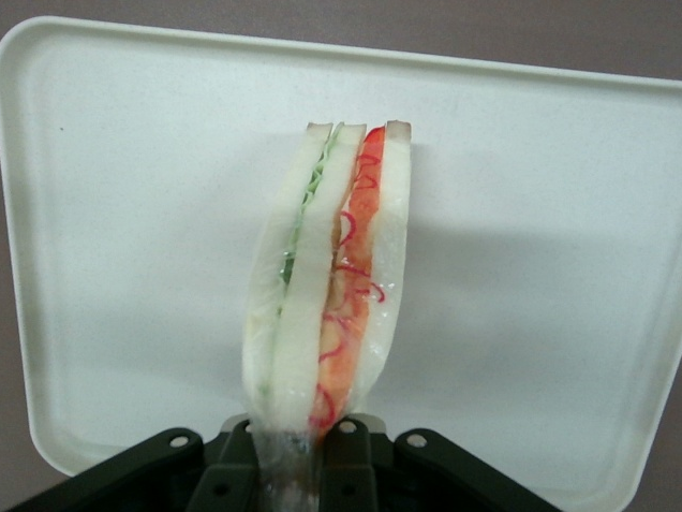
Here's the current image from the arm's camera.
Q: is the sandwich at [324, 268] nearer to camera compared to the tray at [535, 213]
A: Yes
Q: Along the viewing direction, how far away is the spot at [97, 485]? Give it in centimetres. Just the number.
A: 9.3
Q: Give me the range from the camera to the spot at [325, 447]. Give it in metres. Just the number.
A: 0.109
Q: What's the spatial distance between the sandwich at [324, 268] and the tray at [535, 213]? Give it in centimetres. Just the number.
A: 14.7
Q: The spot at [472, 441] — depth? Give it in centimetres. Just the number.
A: 25.9
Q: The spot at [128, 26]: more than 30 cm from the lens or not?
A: No
